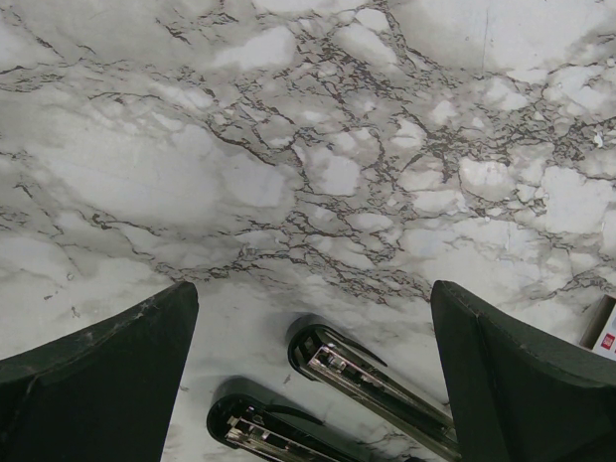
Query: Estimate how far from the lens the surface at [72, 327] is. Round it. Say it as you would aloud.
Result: Twenty-two centimetres
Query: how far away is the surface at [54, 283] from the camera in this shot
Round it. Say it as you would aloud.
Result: Twenty-one centimetres
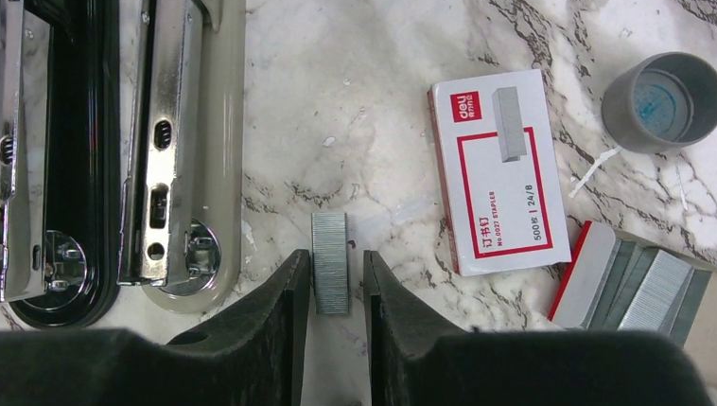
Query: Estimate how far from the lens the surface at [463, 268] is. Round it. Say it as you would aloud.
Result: Fourteen centimetres
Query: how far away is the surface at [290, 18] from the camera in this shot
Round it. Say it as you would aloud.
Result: Sixteen centimetres
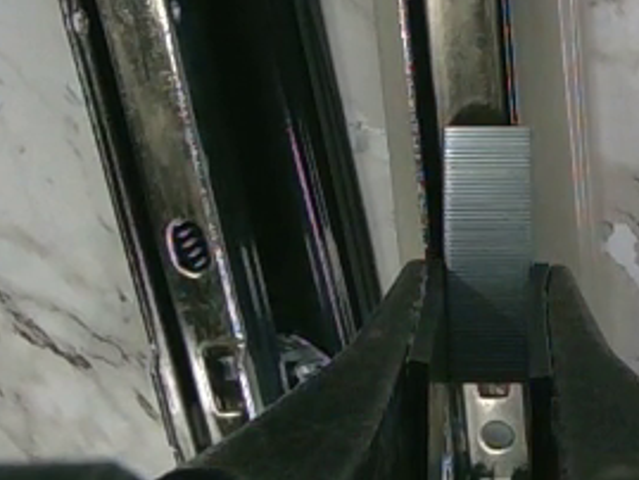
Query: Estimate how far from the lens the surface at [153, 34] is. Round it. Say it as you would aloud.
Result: Sixteen centimetres
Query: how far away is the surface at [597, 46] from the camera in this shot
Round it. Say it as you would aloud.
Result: Sixteen centimetres
